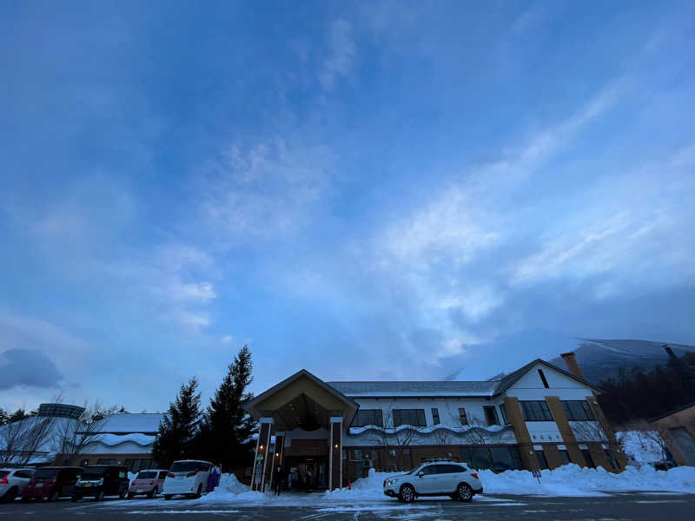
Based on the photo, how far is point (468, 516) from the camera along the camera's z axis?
10188 millimetres

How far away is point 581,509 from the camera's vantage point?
37.1ft

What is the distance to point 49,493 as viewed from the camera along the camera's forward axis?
1819cm

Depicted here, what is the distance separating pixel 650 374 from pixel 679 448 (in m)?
62.6

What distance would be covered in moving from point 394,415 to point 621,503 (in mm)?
20406

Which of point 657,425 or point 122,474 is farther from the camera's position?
point 657,425

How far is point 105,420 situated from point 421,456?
34.6m

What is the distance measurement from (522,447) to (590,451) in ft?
20.8

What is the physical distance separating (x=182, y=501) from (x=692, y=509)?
20.8 meters

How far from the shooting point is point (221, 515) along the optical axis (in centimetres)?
1127

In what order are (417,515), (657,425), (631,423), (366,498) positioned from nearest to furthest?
(417,515), (366,498), (657,425), (631,423)

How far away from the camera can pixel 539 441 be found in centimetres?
2994

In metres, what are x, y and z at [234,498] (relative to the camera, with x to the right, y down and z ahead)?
(-5.74, 12.16, 17.12)

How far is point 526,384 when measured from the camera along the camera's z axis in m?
32.9

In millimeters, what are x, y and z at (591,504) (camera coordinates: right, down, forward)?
(9354, 9354, 12891)

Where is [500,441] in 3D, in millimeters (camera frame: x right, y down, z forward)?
(13812, 16316, 30250)

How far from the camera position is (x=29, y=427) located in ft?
101

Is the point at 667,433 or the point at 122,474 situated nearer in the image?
the point at 122,474

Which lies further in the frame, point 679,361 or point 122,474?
point 679,361

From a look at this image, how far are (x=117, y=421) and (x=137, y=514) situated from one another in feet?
114

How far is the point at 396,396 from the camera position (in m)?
32.2

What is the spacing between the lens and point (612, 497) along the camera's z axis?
1521 centimetres

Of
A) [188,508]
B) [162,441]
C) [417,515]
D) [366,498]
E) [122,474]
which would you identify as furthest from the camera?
[162,441]
